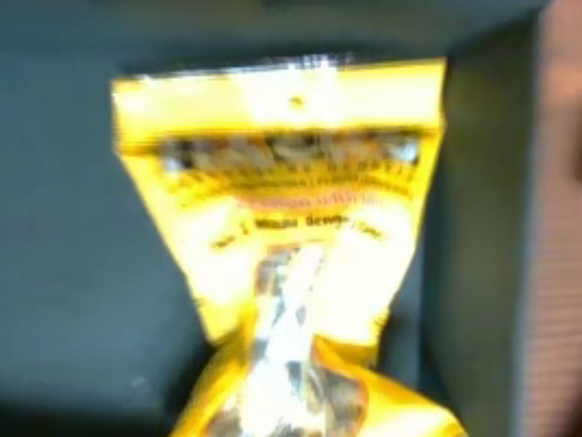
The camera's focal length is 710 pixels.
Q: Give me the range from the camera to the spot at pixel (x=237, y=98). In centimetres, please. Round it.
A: approx. 25 cm
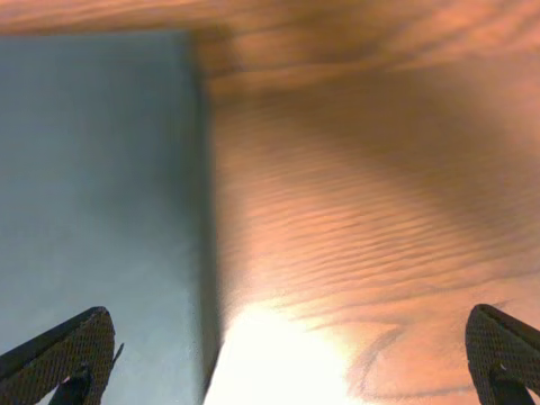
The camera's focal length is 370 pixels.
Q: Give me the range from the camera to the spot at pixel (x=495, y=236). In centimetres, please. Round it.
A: approx. 26 cm
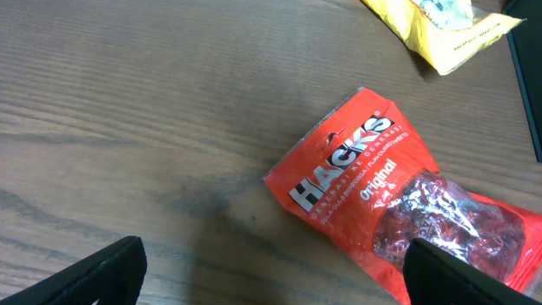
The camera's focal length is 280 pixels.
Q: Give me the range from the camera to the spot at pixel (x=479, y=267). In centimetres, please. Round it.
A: approx. 16 cm
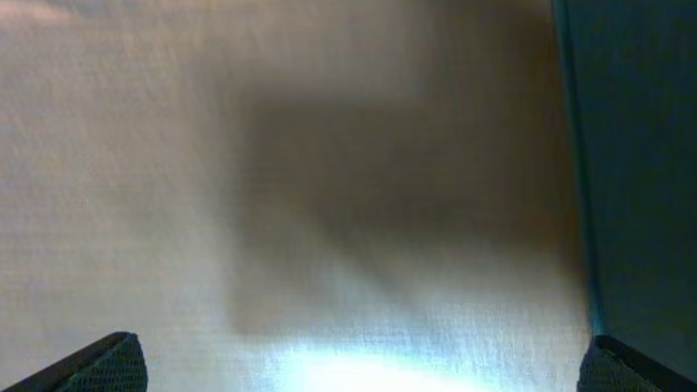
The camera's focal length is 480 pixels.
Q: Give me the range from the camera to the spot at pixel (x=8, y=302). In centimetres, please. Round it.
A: approx. 16 cm
